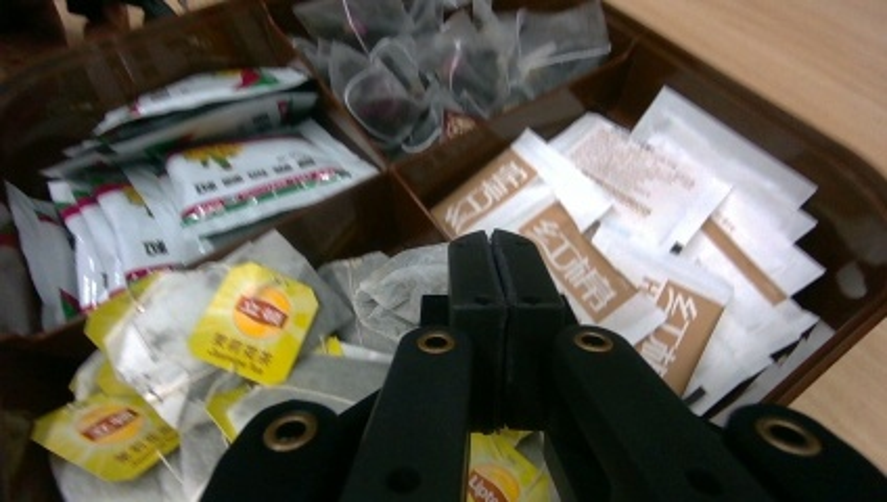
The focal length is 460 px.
* **width of the yellow-tagged tea bags:** 2.9 cm
